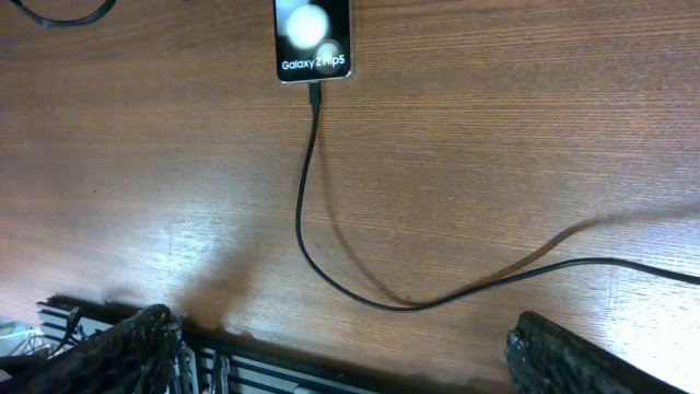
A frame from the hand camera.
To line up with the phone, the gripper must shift left.
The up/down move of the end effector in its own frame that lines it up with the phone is 81 mm up.
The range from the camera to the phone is 296 mm.
